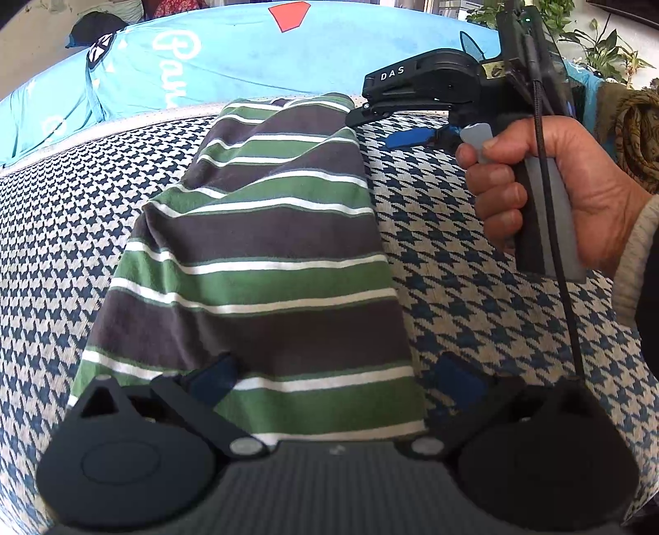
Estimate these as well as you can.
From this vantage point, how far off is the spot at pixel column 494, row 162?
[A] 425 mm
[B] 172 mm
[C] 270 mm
B
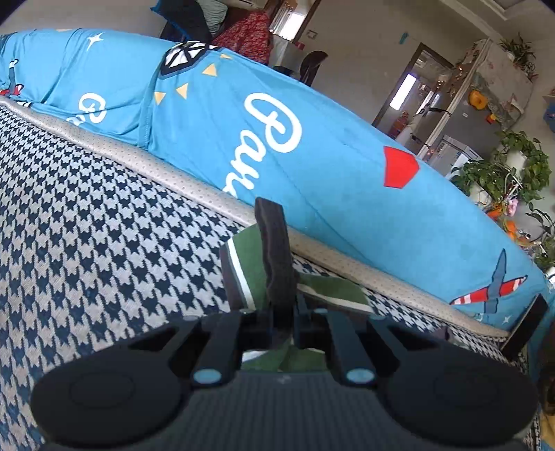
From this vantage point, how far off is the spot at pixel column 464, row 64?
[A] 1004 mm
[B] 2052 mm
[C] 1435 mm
C
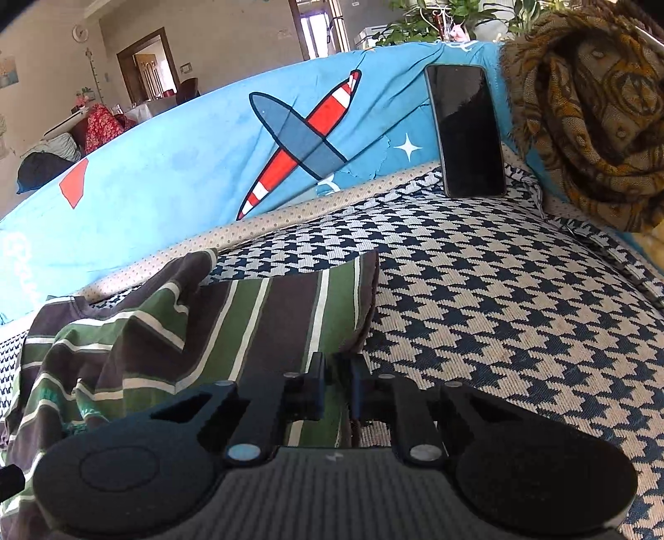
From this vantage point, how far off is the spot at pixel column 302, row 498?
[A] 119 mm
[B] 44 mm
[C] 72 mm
B
